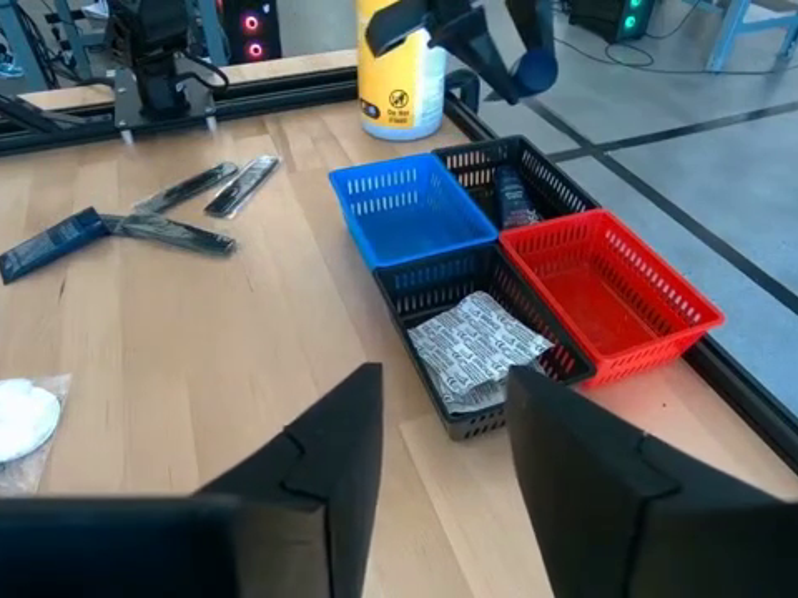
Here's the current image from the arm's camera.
Projected onto the approach axis, the distance from the fingertips to the black bin at pixel (x=426, y=284) comes to 34.0 cm.
